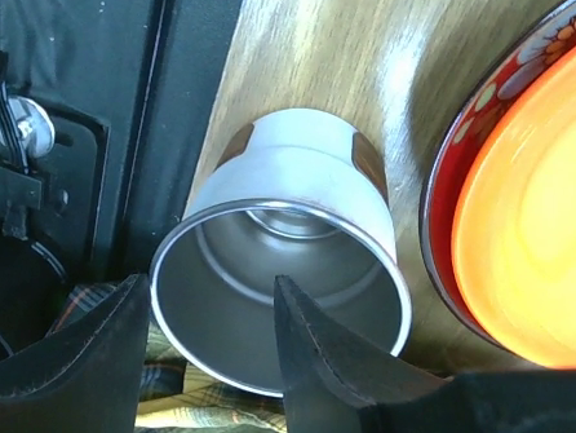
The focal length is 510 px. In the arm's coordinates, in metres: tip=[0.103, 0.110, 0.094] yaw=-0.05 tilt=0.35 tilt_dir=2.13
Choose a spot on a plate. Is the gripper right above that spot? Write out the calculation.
Plate: pixel (546, 232)
Going straight down, the gripper lands at: (256, 157)
Gap right in the image: about 0.107 m
Gap up in the image: about -0.003 m
Image right, in the arm's axes = (cos(yaw), sin(yaw)) = (cos(-0.05), sin(-0.05)) = (0.999, -0.050)
Image up, in the arm's axes = (-sin(yaw), cos(yaw)) = (0.050, 0.999)
Move = gap right * image right + gap up * image up = 0.107 * (0.999, -0.050) + (-0.003) * (0.050, 0.999) = (0.107, -0.008) m
Target = tip + move = (0.103, 0.110) + (0.107, -0.008) = (0.210, 0.102) m
Distance to move = sqrt(0.107^2 + (-0.008)^2) = 0.107 m
Lined up (within 0.02 m)? 0.107 >= 0.02, so no
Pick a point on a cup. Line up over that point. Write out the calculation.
Cup: pixel (292, 203)
Going straight down, the gripper lands at: (256, 157)
Gap right in the image: about 0.022 m
Gap up in the image: about 0.031 m, ignoring height (the point only appears below the landing spot because of the viewpoint)
Image right, in the arm's axes = (cos(yaw), sin(yaw)) = (cos(-0.05), sin(-0.05)) = (0.999, -0.050)
Image up, in the arm's axes = (-sin(yaw), cos(yaw)) = (0.050, 0.999)
Move = gap right * image right + gap up * image up = 0.022 * (0.999, -0.050) + 0.031 * (0.050, 0.999) = (0.024, 0.030) m
Target = tip + move = (0.103, 0.110) + (0.024, 0.030) = (0.127, 0.140) m
Distance to move = sqrt(0.024^2 + 0.030^2) = 0.038 m
Lined up already (within 0.02 m)? 0.038 >= 0.02, so no
